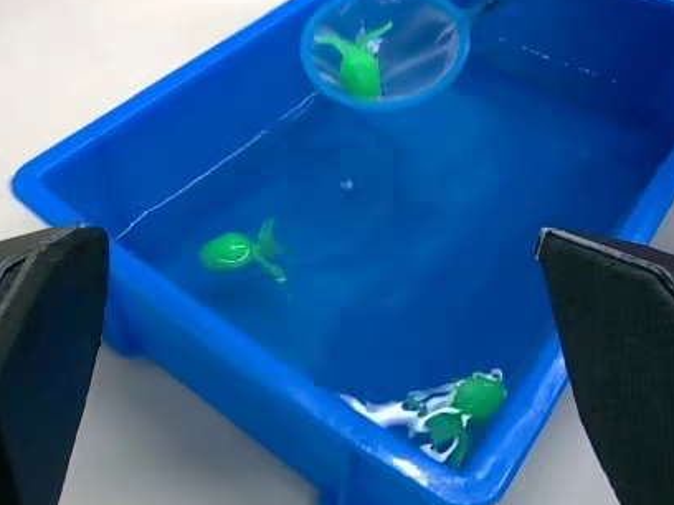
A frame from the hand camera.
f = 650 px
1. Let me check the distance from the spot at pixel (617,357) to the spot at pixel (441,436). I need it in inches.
5.8in
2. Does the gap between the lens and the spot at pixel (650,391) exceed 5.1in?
No
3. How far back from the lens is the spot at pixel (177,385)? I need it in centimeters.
24.1cm
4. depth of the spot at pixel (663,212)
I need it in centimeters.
22.8cm
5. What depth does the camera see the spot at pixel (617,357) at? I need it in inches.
3.2in
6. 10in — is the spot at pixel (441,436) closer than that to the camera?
Yes
